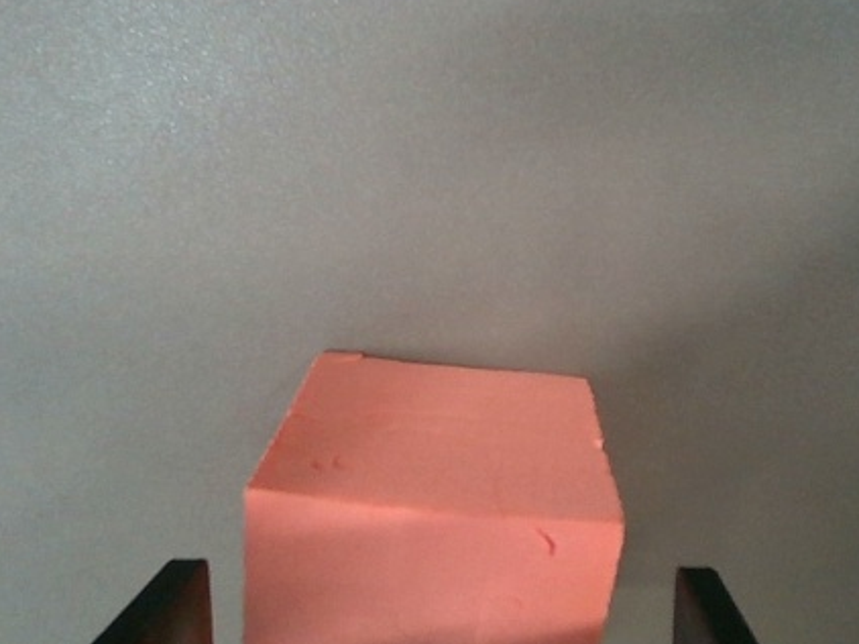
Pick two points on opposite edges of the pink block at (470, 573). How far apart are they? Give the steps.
True size ≈ 5.9 cm
Edges: (247, 553), (612, 586)
Apparent size = √((612 - 247)² + (586 - 553)²) = 366 px
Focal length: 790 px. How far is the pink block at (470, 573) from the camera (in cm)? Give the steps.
Distance from the camera = focal length · true size / apparent size = 790 · 5.9 / 366 = 12.7 cm
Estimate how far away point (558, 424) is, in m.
0.156
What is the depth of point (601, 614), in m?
0.128
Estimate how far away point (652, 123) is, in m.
0.163
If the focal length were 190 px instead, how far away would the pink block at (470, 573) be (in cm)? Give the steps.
Distance from the camera = focal length · true size / apparent size = 190 · 5.9 / 366 = 3.1 cm
